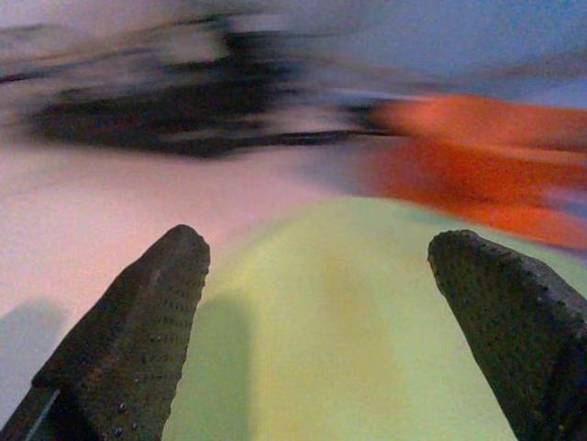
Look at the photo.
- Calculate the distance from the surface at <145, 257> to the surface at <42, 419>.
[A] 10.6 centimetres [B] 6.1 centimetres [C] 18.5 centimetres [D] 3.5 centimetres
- D
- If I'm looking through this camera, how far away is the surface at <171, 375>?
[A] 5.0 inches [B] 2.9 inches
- B
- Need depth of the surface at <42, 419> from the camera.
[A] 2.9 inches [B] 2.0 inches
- B
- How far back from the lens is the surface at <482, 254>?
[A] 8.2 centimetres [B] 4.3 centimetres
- A
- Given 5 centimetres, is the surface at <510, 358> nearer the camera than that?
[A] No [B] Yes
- A
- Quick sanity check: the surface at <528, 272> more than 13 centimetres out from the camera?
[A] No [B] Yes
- A
